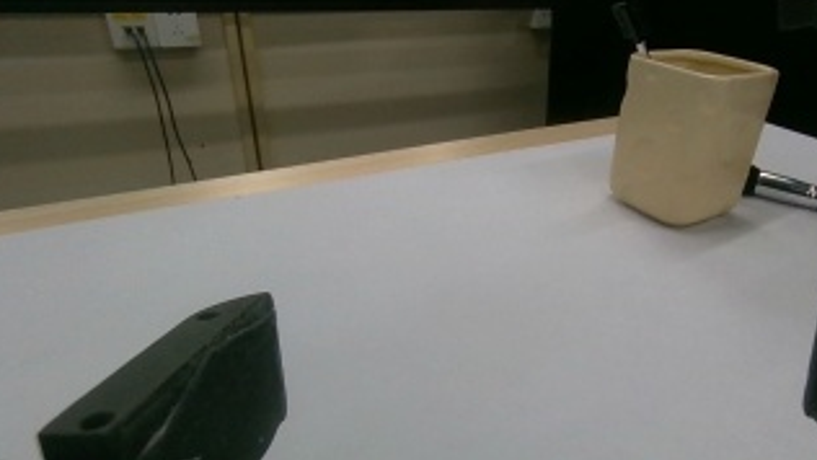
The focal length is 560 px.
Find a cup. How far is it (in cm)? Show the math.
Position in the image: (696, 102)
Edge pixels: (619, 122), (752, 152)
Span in pixels = √((752 - 619)² + (152 - 122)²) = 136 px
Real span ≈ 9.5 cm
Depth = focal length · real span / span in pixels = 560 · 9.5 / 136 = 39.1 cm
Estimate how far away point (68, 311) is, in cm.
27.9
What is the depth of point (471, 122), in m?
1.804
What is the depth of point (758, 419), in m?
0.248
